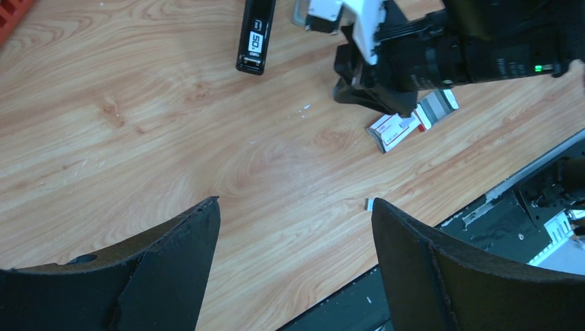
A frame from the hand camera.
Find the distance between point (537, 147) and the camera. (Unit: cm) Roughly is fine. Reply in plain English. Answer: About 46 cm from the camera.
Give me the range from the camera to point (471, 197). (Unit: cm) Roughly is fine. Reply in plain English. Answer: I'd estimate 41 cm.
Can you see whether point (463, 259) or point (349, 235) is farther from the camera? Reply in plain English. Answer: point (349, 235)
